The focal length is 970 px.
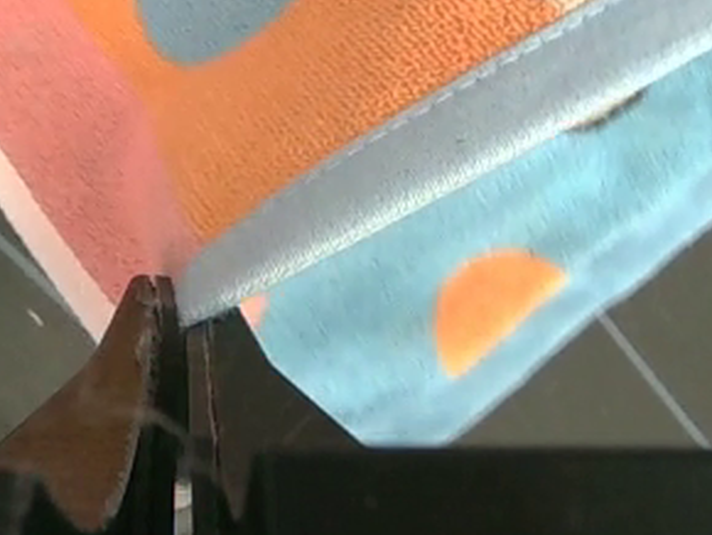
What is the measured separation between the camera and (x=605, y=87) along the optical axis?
136 mm

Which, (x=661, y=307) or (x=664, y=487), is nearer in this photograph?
(x=664, y=487)

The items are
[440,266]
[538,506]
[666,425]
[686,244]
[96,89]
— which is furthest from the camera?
[666,425]

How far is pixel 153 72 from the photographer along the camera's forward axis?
17.1 centimetres

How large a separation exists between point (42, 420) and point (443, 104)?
73 millimetres

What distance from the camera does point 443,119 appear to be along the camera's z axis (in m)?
0.135

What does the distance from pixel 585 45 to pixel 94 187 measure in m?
0.089

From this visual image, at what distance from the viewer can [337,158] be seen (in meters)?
0.136

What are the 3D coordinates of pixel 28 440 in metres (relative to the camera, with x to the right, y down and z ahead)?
(-0.029, 0.015, 0.083)

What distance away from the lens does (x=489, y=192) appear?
260mm

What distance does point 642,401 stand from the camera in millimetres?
312

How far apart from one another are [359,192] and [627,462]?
3.82 inches

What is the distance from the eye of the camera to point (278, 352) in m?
0.257

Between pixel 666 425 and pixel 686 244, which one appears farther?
pixel 666 425

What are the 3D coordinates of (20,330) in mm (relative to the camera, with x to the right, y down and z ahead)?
(-85, 16, 239)

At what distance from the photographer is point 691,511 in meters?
0.036

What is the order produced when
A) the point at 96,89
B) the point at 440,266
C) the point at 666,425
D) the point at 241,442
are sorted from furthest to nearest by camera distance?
the point at 666,425 > the point at 440,266 > the point at 96,89 > the point at 241,442

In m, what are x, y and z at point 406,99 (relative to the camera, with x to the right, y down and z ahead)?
(0.007, -0.024, 0.139)

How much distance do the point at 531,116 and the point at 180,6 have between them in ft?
0.235

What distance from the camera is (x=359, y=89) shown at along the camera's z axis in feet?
0.473

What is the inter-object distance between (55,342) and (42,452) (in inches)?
6.74

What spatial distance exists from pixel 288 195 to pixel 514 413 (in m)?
0.180
